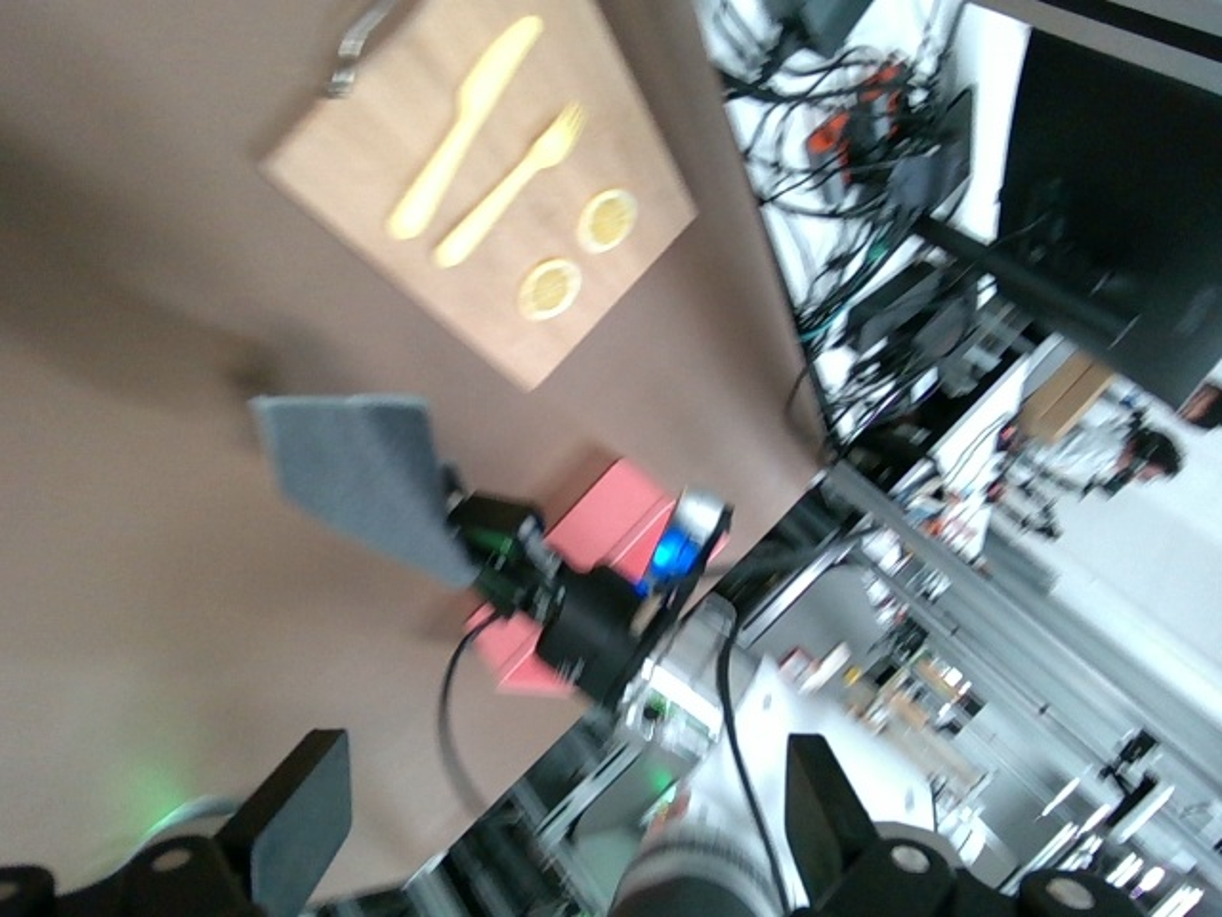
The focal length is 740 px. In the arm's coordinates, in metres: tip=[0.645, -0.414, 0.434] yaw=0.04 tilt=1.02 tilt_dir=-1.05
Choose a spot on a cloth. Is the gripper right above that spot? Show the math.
Cloth: at (365, 480)
Going straight down, the gripper lands at: (65, 39)
Offset right in the picture ≈ 0.015 m
Offset up in the picture ≈ -0.212 m
Picture right, in the arm's axes = (cos(yaw), sin(yaw)) = (cos(0.04), sin(0.04)) = (0.999, 0.040)
Picture up, in the arm's axes = (-sin(yaw), cos(yaw)) = (-0.040, 0.999)
Move = offset right × picture right + offset up × picture up = 0.015 × (0.999, 0.040) + (-0.212) × (-0.040, 0.999) = (0.023, -0.211) m
Target = tip + move = (0.645, -0.414) + (0.023, -0.211) = (0.668, -0.625) m
Distance to move = √(0.023² + (-0.211)²) = 0.212 m
Lined up (within 0.02 m)? 0.212 ≥ 0.02, so no
